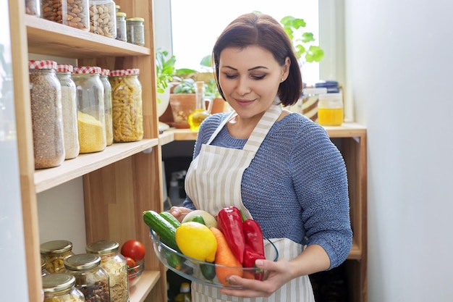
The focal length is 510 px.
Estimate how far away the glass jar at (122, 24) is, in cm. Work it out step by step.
Edges: (121, 12), (121, 40)
True size ≈ 7.3 cm
Size in pixels = 40 − 12 = 28 px
Depth = focal length × true size ÷ size in pixels = 510 × 7.3 ÷ 28 = 133.0 cm
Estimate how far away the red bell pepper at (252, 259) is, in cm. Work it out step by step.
Edges: (250, 246), (247, 278)
True size ≈ 6.6 cm
Size in pixels = √((250 − 247)² + (278 − 246)²) = 32 px
Depth = focal length × true size ÷ size in pixels = 510 × 6.6 ÷ 32 = 105.2 cm
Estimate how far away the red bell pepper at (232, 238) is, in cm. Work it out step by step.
Edges: (232, 206), (241, 266)
True size ≈ 12.7 cm
Size in pixels = √((241 − 232)² + (266 − 206)²) = 61 px
Depth = focal length × true size ÷ size in pixels = 510 × 12.7 ÷ 61 = 106.2 cm
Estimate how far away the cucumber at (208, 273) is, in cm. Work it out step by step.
Edges: (207, 262), (207, 280)
True size ≈ 3.6 cm
Size in pixels = 280 − 262 = 18 px
Depth = focal length × true size ÷ size in pixels = 510 × 3.6 ÷ 18 = 102.0 cm
